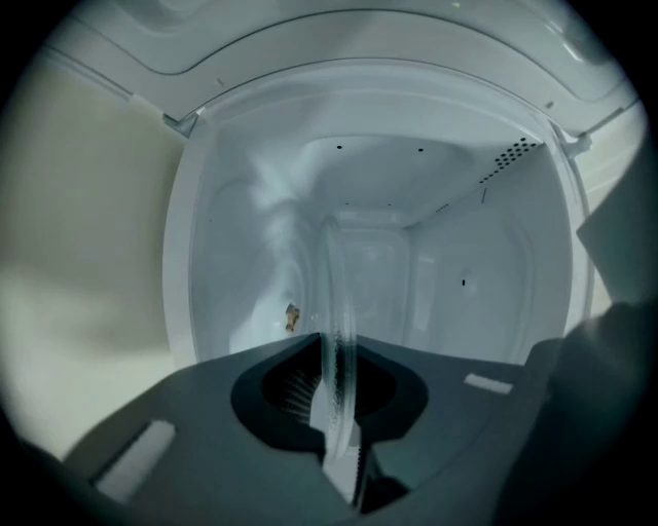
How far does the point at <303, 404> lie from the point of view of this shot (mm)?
80 millimeters
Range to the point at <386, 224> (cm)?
23.8 centimeters
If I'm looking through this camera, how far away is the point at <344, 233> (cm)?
24.9 centimeters
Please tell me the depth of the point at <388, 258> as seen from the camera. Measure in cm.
25.0 centimeters
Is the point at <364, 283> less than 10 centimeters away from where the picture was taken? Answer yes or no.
no
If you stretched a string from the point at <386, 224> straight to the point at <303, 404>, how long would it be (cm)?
24.6 centimeters
